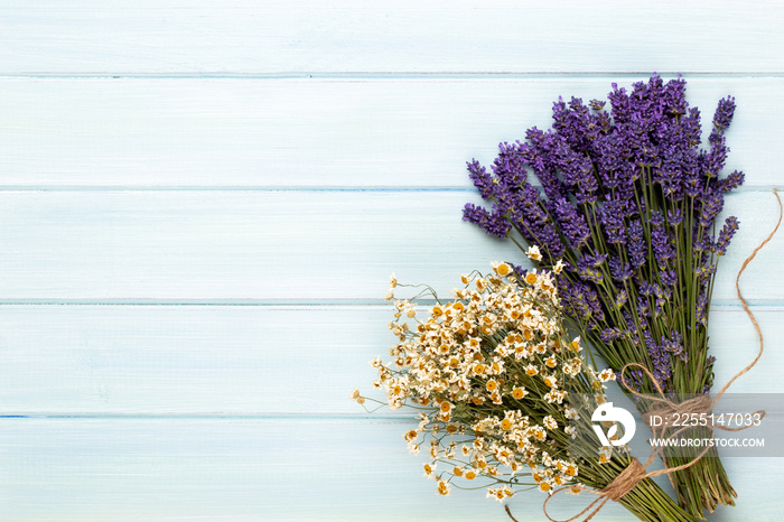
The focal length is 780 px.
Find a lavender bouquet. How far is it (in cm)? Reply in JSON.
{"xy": [628, 236], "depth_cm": 59.0}
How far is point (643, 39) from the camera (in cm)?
63.3
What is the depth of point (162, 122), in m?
0.637
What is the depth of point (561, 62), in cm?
63.4
